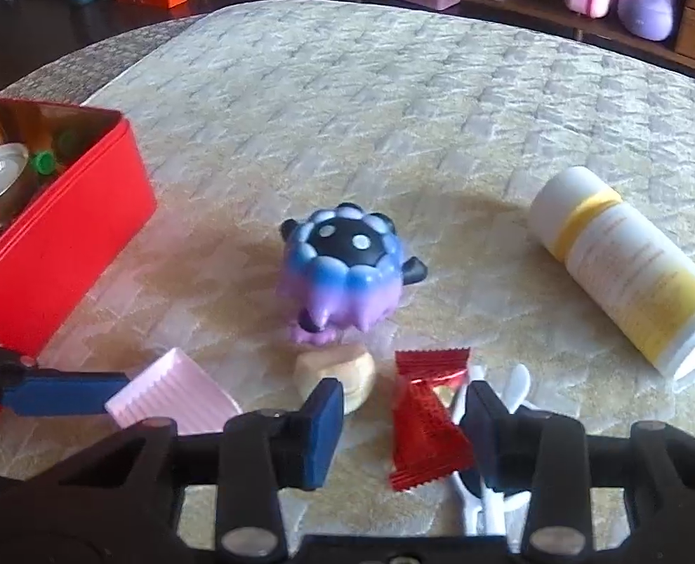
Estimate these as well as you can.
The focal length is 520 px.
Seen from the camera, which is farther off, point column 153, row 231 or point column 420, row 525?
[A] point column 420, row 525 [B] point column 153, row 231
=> B
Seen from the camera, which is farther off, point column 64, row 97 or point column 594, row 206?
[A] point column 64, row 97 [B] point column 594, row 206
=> A
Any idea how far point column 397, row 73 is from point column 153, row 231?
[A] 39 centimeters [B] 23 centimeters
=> B
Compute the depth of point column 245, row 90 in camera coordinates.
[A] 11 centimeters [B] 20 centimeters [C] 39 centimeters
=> C
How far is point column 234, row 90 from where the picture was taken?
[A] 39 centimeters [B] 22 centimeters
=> A
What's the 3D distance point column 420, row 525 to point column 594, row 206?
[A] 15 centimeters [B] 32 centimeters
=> A
